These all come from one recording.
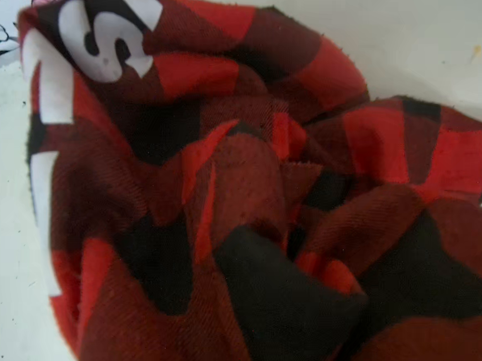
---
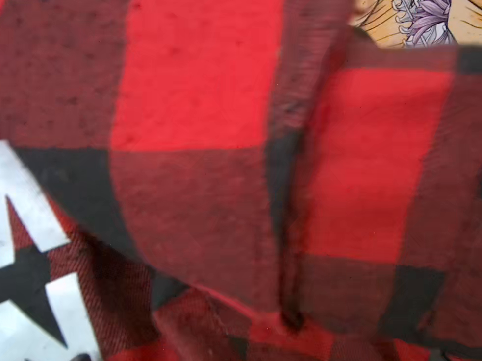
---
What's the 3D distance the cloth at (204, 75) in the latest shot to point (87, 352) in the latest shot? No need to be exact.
Approx. 78 millimeters.

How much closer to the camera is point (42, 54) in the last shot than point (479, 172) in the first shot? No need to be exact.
93 millimeters.

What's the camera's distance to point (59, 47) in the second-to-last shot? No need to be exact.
Approx. 102 millimeters.

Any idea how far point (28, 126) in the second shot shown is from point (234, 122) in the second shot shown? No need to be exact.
Approx. 55 millimeters.

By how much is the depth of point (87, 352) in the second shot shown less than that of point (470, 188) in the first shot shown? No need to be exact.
87 millimeters.

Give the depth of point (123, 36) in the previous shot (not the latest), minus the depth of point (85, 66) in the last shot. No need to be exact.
28 millimeters.

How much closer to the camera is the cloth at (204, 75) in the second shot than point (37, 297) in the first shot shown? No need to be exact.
192 millimeters.

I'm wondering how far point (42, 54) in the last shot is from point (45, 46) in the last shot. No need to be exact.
Approx. 2 millimeters.

